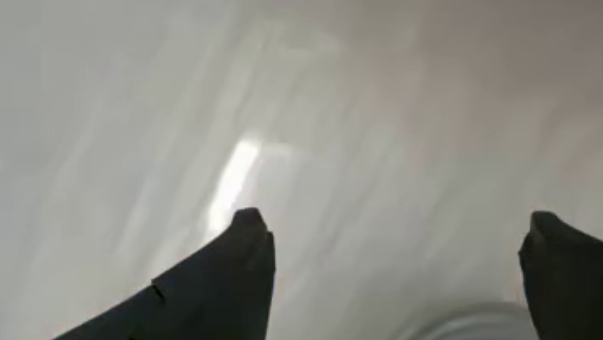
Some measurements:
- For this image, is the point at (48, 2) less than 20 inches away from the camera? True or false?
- true
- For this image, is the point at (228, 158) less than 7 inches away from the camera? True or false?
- false
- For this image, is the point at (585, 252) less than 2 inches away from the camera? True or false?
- false
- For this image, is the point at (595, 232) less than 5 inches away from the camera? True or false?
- false
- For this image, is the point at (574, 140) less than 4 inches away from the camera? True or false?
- false
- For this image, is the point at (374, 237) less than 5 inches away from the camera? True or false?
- false
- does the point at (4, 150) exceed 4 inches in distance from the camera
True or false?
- true
